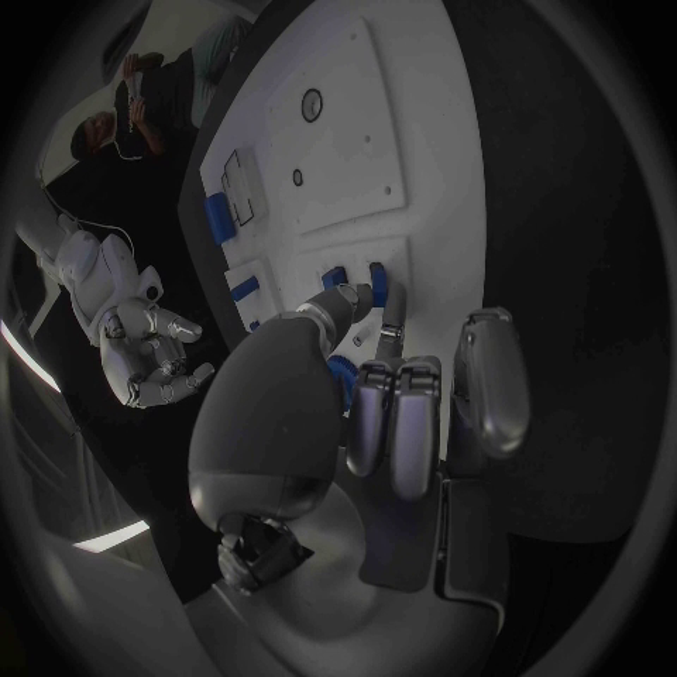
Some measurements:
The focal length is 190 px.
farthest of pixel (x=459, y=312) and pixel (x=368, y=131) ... pixel (x=459, y=312)
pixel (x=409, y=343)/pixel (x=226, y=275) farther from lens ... pixel (x=226, y=275)
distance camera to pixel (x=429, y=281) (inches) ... 4.9
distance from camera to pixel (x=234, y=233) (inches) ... 9.4
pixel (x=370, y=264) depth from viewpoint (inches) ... 5.4
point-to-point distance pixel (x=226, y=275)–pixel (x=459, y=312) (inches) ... 13.6
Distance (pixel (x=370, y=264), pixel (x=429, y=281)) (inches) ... 1.7
